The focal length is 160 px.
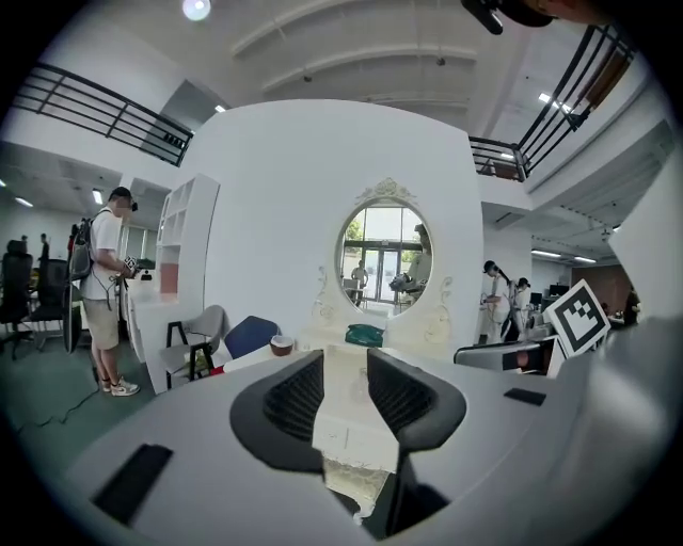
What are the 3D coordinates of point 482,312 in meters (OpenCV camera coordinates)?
(0.679, 0.199, 0.624)

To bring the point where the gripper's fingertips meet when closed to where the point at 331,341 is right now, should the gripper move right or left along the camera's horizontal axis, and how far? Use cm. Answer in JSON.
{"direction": "left", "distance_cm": 5.6}

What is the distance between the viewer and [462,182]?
2.040 ft

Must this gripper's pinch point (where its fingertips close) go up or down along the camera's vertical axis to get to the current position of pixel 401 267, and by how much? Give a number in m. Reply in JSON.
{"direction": "up", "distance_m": 0.076}

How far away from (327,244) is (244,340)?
2.568 ft

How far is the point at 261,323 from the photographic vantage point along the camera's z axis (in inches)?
36.54

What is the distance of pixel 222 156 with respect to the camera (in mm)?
1286

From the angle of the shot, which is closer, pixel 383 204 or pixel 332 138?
pixel 383 204

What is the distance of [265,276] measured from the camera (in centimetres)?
94.1

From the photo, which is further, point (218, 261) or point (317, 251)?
point (218, 261)

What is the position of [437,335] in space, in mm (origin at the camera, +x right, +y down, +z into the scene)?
(407, 274, 612)

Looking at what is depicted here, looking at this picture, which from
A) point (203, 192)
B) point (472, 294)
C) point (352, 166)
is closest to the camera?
point (472, 294)

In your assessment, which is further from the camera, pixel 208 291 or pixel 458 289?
pixel 208 291

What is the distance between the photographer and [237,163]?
115.8cm

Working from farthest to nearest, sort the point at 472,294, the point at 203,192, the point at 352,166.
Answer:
the point at 203,192
the point at 352,166
the point at 472,294

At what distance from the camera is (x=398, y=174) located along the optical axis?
2.290 feet

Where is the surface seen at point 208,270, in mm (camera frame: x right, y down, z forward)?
(-1193, -15, 1194)

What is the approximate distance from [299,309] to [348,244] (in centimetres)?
43.5

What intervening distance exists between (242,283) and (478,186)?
1.527 metres

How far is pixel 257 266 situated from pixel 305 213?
46.1cm

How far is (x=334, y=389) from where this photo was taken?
45.9 centimetres

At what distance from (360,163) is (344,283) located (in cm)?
64.0

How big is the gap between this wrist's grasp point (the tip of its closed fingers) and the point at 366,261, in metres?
0.671

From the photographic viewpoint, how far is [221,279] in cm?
111.8

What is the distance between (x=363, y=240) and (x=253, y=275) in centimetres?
74.1

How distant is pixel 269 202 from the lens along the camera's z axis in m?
0.962

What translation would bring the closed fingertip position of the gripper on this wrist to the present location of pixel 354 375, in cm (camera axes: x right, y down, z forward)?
(3.8, 33.8, 43.3)
